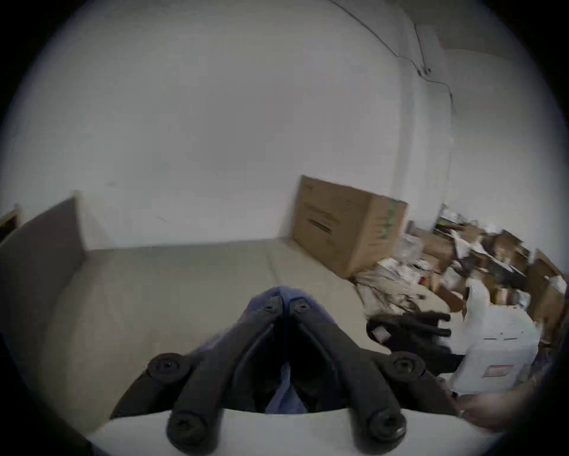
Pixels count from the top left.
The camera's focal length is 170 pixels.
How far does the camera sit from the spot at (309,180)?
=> 111.8 cm
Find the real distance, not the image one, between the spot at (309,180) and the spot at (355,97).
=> 93.7 cm
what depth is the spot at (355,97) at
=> 110.1 cm
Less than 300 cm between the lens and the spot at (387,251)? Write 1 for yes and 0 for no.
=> 1
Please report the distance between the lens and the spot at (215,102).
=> 72.3 cm
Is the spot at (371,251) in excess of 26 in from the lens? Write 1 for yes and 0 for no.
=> 1
